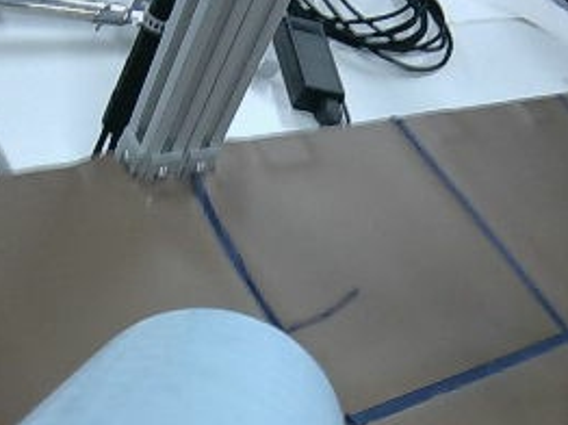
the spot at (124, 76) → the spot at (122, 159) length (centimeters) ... 5
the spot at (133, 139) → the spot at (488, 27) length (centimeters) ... 68
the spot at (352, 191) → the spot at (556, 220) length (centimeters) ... 20
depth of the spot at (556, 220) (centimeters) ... 87
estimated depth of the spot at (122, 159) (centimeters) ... 68
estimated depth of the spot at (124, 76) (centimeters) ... 66
